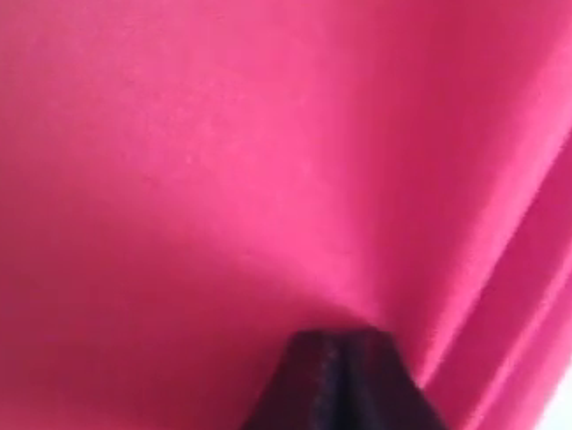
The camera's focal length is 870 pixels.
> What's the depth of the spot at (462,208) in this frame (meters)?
around 0.112 m
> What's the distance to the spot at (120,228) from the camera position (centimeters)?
around 11.0 cm
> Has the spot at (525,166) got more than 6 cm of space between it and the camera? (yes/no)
yes
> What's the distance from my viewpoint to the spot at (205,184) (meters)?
around 0.109 m
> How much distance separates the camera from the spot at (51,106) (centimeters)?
around 10.4 cm
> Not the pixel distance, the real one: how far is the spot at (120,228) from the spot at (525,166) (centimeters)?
around 5.2 cm
